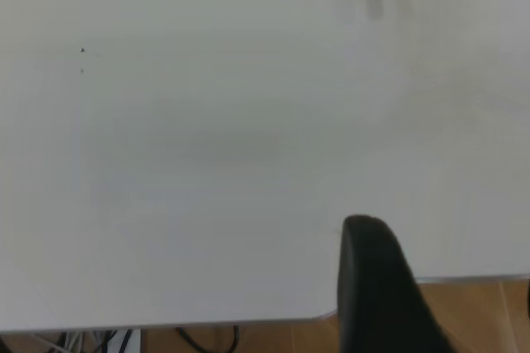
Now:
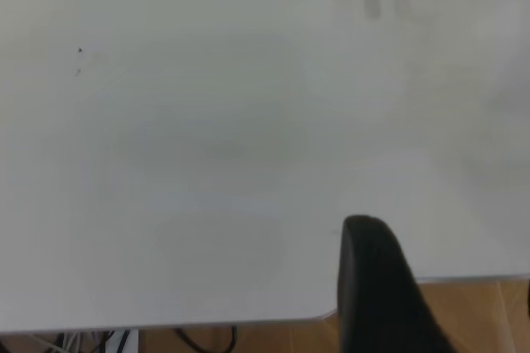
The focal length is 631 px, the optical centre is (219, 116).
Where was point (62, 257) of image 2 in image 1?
[65, 256]
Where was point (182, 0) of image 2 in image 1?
[184, 0]
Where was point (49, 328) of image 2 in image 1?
[53, 327]
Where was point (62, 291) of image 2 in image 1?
[65, 290]
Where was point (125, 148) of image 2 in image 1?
[128, 148]
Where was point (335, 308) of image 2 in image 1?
[336, 307]
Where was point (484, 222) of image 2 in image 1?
[485, 222]
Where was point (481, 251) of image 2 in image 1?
[483, 251]
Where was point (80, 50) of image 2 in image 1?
[82, 50]
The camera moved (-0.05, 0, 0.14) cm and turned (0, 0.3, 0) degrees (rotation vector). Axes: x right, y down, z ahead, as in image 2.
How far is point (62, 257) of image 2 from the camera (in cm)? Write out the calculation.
Same point in image 1: (65, 256)
Lens distortion: small
Without the rotation = (65, 256) rotated by (0, -0.3, 0) degrees = (61, 256)
Parallax in x = 61 - 62 = -1 px, too small to triangulate
Depth ~ 47.4 cm
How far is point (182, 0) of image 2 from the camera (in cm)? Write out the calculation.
Same point in image 1: (184, 0)
Lens distortion: small
Without the rotation = (184, 0) rotated by (0, -0.3, 0) degrees = (181, 0)
Parallax in x = 181 - 182 = -1 px, too small to triangulate
Depth ~ 56.9 cm
